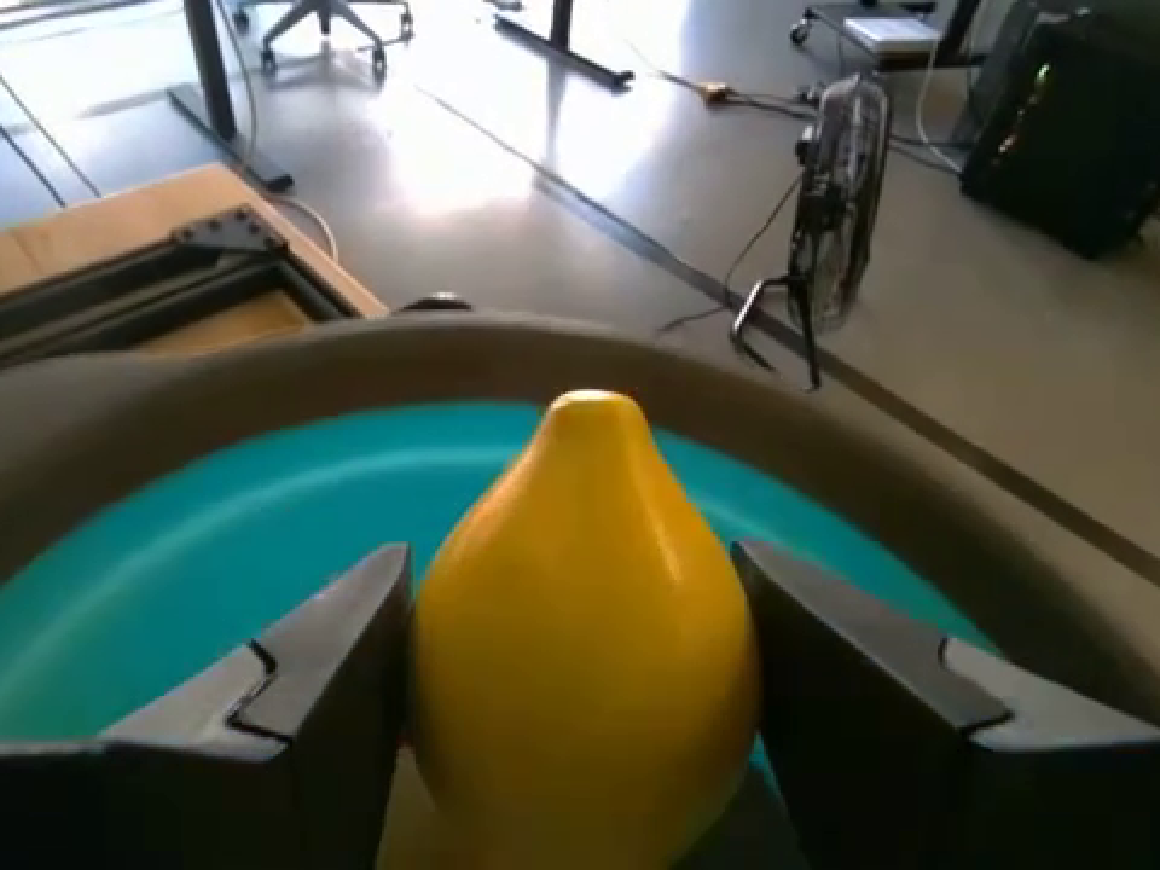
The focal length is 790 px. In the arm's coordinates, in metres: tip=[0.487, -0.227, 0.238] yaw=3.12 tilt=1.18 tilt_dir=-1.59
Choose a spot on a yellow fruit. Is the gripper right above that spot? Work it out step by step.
Yellow fruit: pixel (588, 602)
Spot straight below the gripper: (584, 566)
Offset right in the picture ~ -0.002 m
Offset up in the picture ~ -0.019 m
Picture right, in the arm's axes = (cos(yaw), sin(yaw)) = (cos(3.12), sin(3.12)) = (-1.000, 0.022)
Picture up, in the arm's axes = (-sin(yaw), cos(yaw)) = (-0.022, -1.000)
Move = offset right * picture right + offset up * picture up = -0.002 * (-1.000, 0.022) + (-0.019) * (-0.022, -1.000) = (0.002, 0.019) m
New position = tip + move = (0.487, -0.227) + (0.002, 0.019) = (0.489, -0.208) m
Distance to move = sqrt(0.002**2 + 0.019**2) = 0.019 m
Lined up (within 0.02 m)? 0.019 < 0.02, so yes
